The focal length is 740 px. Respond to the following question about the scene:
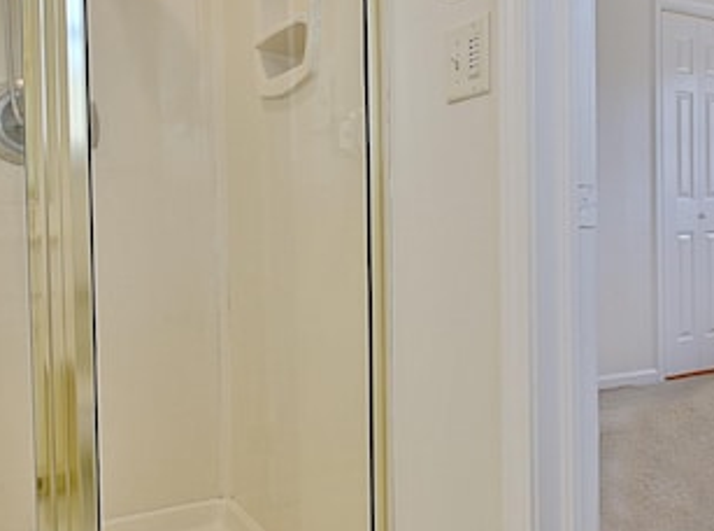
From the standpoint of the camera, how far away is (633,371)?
392 cm

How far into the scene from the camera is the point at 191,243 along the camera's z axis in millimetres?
2152

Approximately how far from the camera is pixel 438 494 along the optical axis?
1.34m

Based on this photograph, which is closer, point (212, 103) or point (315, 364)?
point (315, 364)

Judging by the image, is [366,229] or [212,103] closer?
[366,229]

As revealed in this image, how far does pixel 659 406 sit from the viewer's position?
3.52 meters

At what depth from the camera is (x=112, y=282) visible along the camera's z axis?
1925 mm

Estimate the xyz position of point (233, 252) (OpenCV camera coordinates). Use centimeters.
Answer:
(-36, -4, 213)

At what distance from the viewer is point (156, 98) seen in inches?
80.9

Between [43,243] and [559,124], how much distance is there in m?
0.88

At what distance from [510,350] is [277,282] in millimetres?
957

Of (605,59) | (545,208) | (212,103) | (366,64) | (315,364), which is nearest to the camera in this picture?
(545,208)

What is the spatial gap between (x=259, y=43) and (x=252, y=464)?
115 cm

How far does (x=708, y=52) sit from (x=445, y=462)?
369 cm

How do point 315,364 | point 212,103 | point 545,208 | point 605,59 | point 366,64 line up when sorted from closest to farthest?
point 545,208 < point 366,64 < point 315,364 < point 212,103 < point 605,59

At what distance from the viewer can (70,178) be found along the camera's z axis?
4.14 ft

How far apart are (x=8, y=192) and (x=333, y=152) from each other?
2.68 feet

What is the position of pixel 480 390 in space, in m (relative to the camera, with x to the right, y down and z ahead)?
(0.20, 0.20, 1.21)

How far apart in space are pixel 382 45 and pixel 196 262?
98cm

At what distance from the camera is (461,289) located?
4.07ft

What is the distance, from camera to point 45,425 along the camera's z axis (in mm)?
1310

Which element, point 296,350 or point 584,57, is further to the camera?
point 296,350

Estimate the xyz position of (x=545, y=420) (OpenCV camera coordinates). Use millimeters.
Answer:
(273, 223, 1082)
